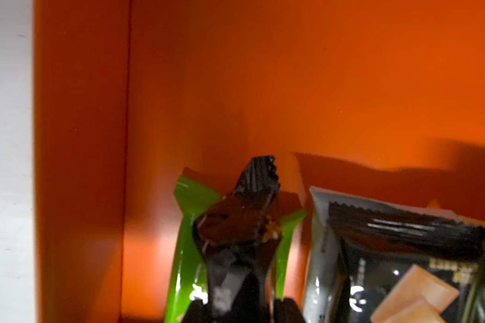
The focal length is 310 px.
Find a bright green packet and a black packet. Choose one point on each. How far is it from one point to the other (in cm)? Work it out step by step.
Bright green packet: at (194, 197), depth ≈ 12.4 cm
Black packet: at (410, 257), depth ≈ 10.3 cm
Offset across the image ≈ 7.6 cm
Depth offset = 12.4 − 10.3 = 2.1 cm
Distance = √(offset across the image² + depth offset²) = √(7.6² + 2.1²) = 7.9 cm
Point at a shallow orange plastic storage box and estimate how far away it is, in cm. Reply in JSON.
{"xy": [426, 29], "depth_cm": 11.9}
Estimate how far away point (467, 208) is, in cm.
12.8
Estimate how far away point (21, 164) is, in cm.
13.3
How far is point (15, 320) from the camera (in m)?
0.14
